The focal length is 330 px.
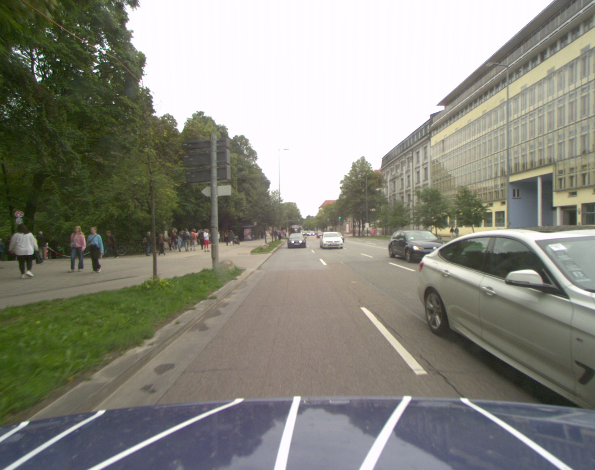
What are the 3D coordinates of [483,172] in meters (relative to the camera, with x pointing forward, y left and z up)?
(44.08, -25.18, 8.45)

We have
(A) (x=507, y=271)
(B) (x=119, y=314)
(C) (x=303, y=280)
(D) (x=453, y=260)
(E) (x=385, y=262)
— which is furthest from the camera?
(E) (x=385, y=262)

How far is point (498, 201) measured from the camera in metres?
41.1

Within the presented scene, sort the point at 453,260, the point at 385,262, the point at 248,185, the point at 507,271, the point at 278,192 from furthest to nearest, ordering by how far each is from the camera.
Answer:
the point at 248,185 > the point at 278,192 > the point at 385,262 > the point at 453,260 > the point at 507,271

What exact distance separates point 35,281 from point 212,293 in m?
6.95

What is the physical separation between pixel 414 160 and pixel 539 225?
35.1m

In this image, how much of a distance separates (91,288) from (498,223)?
44900mm

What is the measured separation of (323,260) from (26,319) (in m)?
13.7

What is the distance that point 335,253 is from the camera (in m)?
22.2

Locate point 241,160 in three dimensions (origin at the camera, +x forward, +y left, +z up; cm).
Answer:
(5490, 949, 1251)

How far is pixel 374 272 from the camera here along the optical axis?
40.8 ft

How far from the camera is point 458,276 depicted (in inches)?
151

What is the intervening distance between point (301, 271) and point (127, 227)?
16041mm

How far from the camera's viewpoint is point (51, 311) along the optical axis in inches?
252

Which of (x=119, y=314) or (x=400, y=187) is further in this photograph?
(x=400, y=187)

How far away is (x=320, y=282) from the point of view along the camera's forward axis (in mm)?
10495

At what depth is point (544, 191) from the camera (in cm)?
3846

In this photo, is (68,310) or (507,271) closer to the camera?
(507,271)

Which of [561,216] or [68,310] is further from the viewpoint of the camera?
[561,216]

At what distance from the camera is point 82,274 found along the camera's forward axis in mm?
12714

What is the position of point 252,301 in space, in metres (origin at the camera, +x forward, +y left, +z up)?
(7.96, 1.11, -1.62)

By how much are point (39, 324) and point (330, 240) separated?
939 inches

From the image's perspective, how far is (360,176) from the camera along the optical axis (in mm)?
78679
